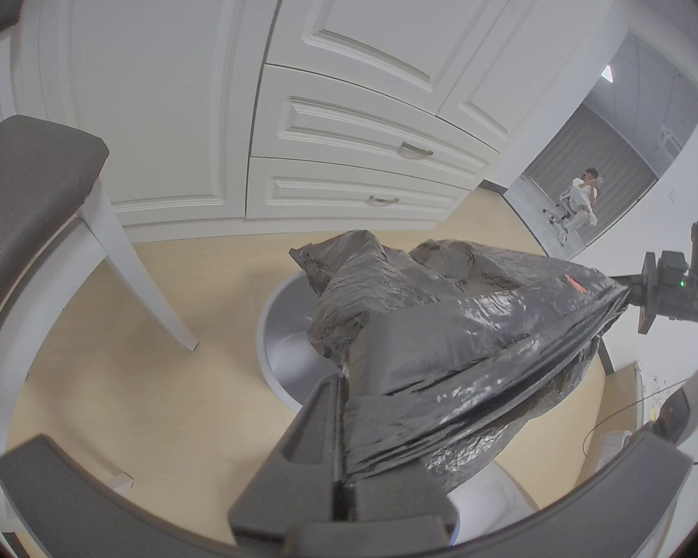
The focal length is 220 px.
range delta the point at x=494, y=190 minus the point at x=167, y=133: 1592 mm
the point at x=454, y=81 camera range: 350 mm
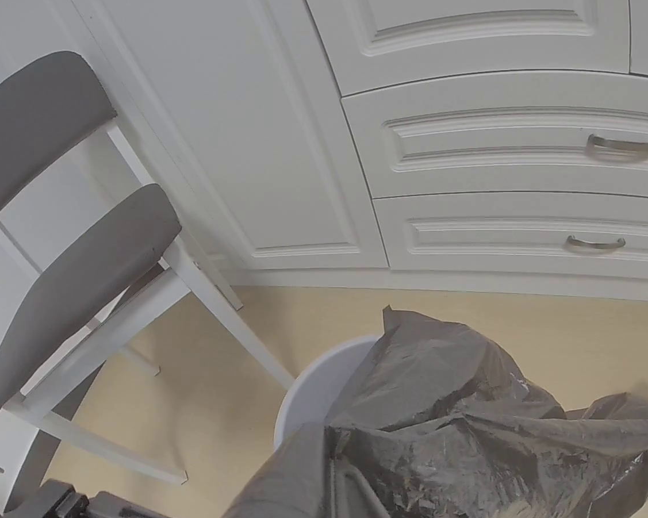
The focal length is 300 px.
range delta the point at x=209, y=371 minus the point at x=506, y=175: 288 mm
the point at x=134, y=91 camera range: 504 mm
